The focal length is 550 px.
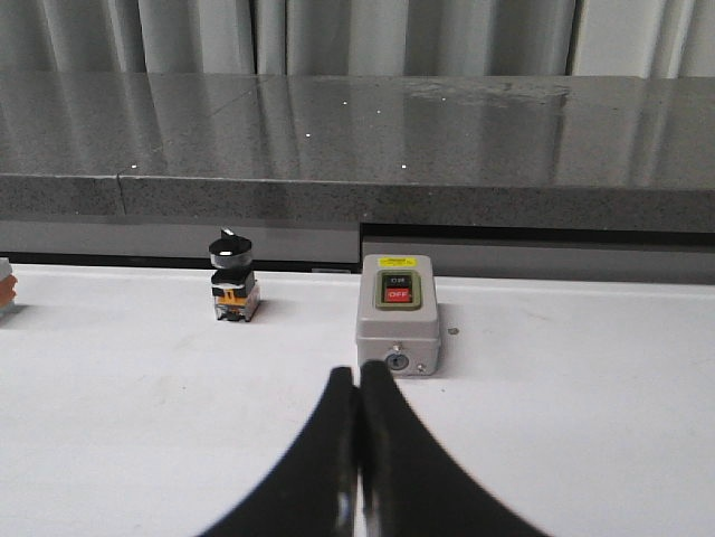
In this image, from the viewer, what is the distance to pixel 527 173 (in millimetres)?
513

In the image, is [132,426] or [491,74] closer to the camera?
[132,426]

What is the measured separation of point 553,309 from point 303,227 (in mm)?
239

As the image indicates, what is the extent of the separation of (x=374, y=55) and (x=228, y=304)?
75.7cm

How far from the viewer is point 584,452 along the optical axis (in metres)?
0.34

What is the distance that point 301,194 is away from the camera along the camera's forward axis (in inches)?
19.62

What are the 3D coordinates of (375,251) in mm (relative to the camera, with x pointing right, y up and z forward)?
(21, 4, 535)

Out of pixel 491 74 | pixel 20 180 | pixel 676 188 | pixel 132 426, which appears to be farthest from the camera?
pixel 491 74

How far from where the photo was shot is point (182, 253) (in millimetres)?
547

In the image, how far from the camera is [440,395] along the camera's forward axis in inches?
14.99

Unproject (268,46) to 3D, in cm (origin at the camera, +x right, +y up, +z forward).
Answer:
(-16.0, 39.0, 103.4)

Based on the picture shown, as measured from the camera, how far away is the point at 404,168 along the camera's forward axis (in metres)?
0.53

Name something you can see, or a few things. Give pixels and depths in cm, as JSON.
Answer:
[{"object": "grey box", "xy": [400, 314], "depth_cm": 38.2}]

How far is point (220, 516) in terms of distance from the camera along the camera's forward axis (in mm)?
298

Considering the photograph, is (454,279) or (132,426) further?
(454,279)

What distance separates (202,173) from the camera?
0.52 metres

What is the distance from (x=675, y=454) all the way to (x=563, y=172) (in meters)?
0.27

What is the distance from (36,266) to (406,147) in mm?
399
